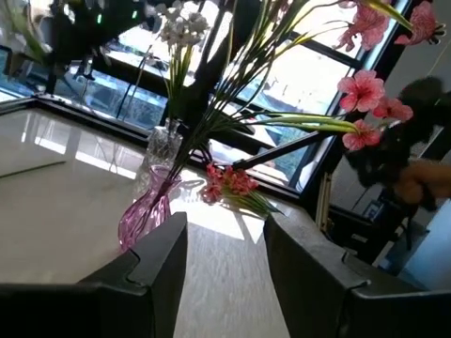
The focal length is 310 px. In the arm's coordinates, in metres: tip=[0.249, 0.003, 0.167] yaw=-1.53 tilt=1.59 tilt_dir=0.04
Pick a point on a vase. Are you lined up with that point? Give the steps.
Vase: at (142, 223)
Where the gripper would land if lowered straight down: below the picture
Error right in the picture ~ -0.021 m
Error up in the picture ~ 0.235 m
Picture right, in the arm's axes = (cos(yaw), sin(yaw)) = (cos(-1.53), sin(-1.53)) = (0.041, -0.999)
Picture up, in the arm's axes = (-sin(yaw), cos(yaw)) = (0.999, 0.041)
Move = error right * picture right + error up * picture up = -0.021 * (0.041, -0.999) + 0.235 * (0.999, 0.041) = (0.234, 0.031) m
Target = tip + move = (0.249, 0.003) + (0.234, 0.031) = (0.483, 0.034) m
Length of the move = sqrt(0.234**2 + 0.031**2) = 0.236 m
Lined up (within 0.02 m)? 0.236 >= 0.02, so no
